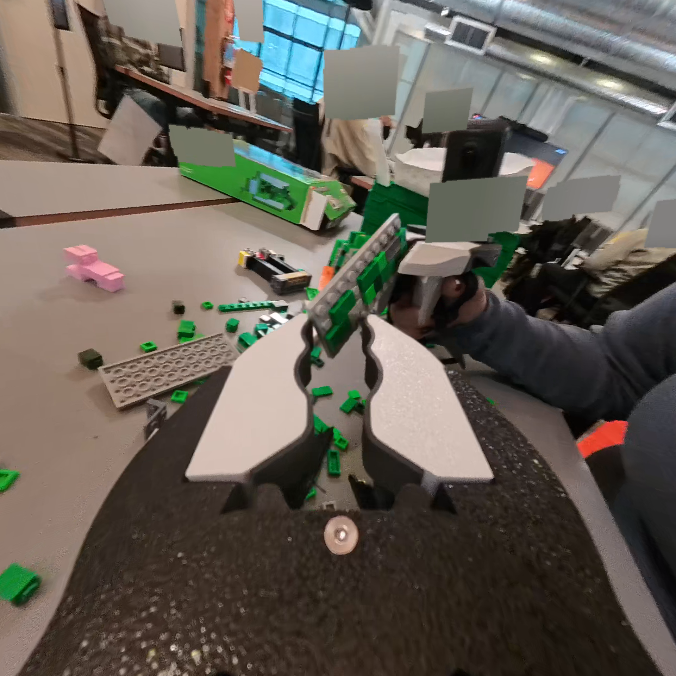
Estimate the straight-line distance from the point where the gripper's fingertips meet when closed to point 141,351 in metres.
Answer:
0.154

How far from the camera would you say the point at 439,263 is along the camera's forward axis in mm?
166

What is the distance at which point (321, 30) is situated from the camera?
4724 mm

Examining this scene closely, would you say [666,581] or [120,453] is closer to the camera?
[120,453]

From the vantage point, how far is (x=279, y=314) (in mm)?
289

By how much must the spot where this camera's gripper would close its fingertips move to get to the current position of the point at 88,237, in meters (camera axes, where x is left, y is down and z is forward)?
(0.256, -0.094, 0.147)

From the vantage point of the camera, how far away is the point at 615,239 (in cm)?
222.4

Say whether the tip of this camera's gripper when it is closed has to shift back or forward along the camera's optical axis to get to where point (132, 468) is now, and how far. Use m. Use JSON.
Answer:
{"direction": "back", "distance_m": 0.080}

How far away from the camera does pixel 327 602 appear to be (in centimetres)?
4.2

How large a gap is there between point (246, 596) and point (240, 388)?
5.1 centimetres

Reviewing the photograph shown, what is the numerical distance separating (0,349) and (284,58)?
686.2 centimetres

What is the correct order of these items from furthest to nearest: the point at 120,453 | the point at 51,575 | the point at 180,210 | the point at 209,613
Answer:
the point at 180,210
the point at 120,453
the point at 51,575
the point at 209,613

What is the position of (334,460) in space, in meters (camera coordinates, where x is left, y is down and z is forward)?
(0.002, 0.079, 0.184)

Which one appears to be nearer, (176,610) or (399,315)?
(176,610)

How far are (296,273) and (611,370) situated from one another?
0.356 metres

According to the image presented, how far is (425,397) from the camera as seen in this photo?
0.083m

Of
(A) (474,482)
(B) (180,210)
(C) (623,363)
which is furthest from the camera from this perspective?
(B) (180,210)

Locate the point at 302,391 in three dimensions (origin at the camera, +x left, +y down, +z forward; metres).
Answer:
(0.011, 0.016, 0.084)

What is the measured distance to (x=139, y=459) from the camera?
65mm

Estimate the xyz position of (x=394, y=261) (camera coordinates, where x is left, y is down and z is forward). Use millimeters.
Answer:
(-32, -43, 160)

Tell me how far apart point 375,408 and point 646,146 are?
7387mm

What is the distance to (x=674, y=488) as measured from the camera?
19.1 centimetres

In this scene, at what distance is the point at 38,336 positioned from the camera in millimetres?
186

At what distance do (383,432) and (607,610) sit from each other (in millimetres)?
46

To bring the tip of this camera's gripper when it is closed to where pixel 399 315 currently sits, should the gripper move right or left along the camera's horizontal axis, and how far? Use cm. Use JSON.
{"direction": "right", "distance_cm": 5.6}

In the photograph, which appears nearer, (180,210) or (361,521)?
(361,521)
